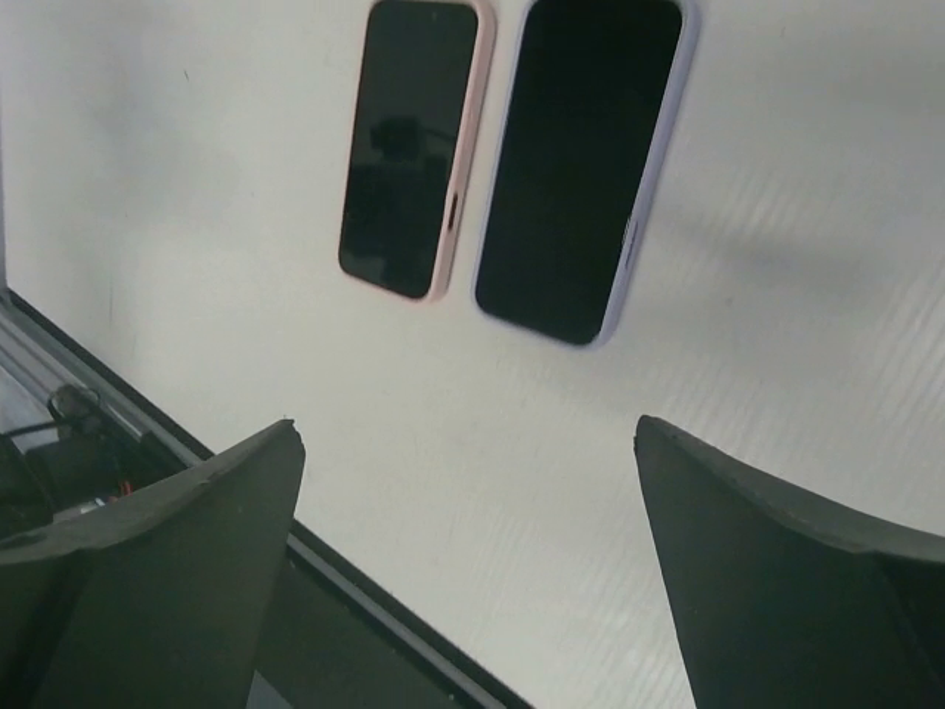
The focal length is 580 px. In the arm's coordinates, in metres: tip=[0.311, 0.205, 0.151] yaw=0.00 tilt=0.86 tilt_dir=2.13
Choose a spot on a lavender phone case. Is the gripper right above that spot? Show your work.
Lavender phone case: pixel (638, 237)
Where the gripper would land: (632, 352)
Gap right in the image ≈ 0.002 m
Gap up in the image ≈ 0.052 m
Image right, in the arm's axes = (cos(yaw), sin(yaw)) = (cos(0.00), sin(0.00)) = (1.000, 0.000)
Image up, in the arm's axes = (-sin(yaw), cos(yaw)) = (0.000, 1.000)
Move = gap right × image right + gap up × image up = 0.002 × (1.000, 0.000) + 0.052 × (0.000, 1.000) = (0.002, 0.052) m
New position = tip + move = (0.311, 0.205) + (0.002, 0.052) = (0.313, 0.257) m
Distance to move = √(0.002² + 0.052²) = 0.052 m
Lined up (within 0.02 m)? 0.052 ≥ 0.02, so no
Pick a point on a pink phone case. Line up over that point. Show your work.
Pink phone case: pixel (411, 145)
Where the gripper would land: (632, 352)
Gap right in the image ≈ -0.115 m
Gap up in the image ≈ 0.100 m
Image right, in the arm's axes = (cos(yaw), sin(yaw)) = (cos(0.00), sin(0.00)) = (1.000, 0.000)
Image up, in the arm's axes = (-sin(yaw), cos(yaw)) = (0.000, 1.000)
Move = gap right × image right + gap up × image up = -0.115 × (1.000, 0.000) + 0.100 × (0.000, 1.000) = (-0.115, 0.100) m
New position = tip + move = (0.311, 0.205) + (-0.115, 0.100) = (0.196, 0.305) m
Distance to move = √((-0.115)² + 0.100²) = 0.152 m
Lined up before moving (within 0.02 m)? 0.152 ≥ 0.02, so no
